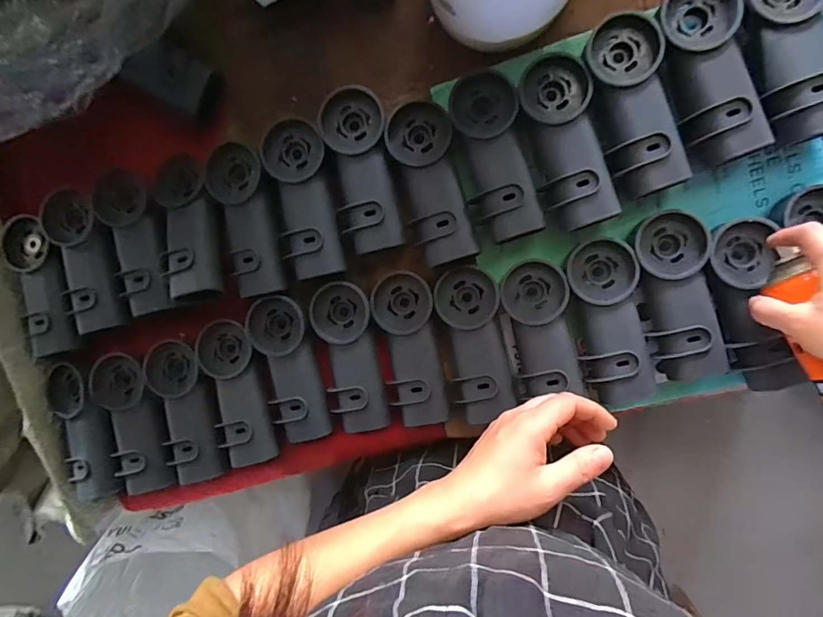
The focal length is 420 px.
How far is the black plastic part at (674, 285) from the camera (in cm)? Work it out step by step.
Edges: (665, 211), (697, 380)
Actual size ≈ 17.0 cm
Size in pixels = √((697 − 665)² + (380 − 211)²) = 172 px
Distance from the camera = focal length × actual size ÷ size in pixels = 420 × 17.0 ÷ 172 = 41.5 cm
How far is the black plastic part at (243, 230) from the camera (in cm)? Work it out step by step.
Edges: (224, 143), (265, 294)
Actual size ≈ 16.5 cm
Size in pixels = √((265 − 224)² + (294 − 143)²) = 156 px
Distance from the camera = focal length × actual size ÷ size in pixels = 420 × 16.5 ÷ 156 = 44.4 cm
